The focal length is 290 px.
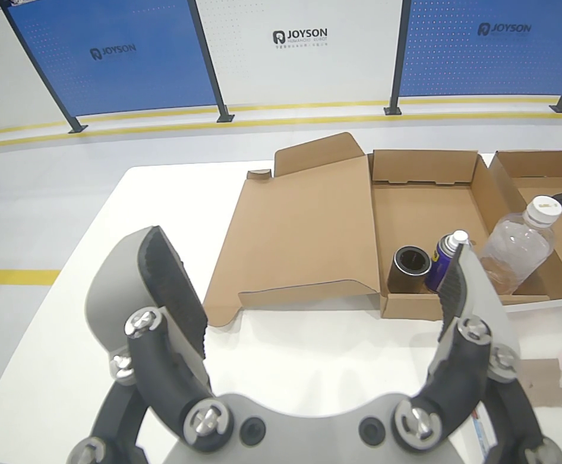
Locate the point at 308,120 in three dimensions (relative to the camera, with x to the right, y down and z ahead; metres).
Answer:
(0.233, -0.942, 2.380)

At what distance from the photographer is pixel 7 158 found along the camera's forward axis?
2.65 m

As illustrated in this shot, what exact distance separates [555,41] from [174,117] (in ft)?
10.43

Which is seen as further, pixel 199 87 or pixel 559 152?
pixel 199 87

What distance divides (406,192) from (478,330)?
1.729 ft

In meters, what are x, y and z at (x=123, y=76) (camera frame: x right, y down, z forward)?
(-1.339, -1.315, 2.483)

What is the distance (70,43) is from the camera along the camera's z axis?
7.565 feet

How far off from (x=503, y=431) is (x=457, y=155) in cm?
56.5

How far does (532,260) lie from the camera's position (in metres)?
0.29

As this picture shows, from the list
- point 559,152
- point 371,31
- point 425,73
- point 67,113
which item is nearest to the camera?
point 559,152

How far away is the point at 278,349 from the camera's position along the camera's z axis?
1.304ft

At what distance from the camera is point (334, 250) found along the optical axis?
1.406 feet

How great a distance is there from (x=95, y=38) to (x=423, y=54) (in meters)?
2.56

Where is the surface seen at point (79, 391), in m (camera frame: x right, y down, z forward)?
(-0.276, 0.218, 0.401)

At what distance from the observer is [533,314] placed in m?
0.30

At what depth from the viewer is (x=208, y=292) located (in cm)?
46.7

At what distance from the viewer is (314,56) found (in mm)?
2173

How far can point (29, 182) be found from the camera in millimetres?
2307

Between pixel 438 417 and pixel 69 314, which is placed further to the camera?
pixel 69 314

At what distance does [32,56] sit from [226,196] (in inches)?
118.08

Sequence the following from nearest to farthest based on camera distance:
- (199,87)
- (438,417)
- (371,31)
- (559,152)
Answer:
1. (438,417)
2. (559,152)
3. (371,31)
4. (199,87)

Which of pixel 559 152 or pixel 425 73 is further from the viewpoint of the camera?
pixel 425 73

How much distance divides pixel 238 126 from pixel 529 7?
2341 mm
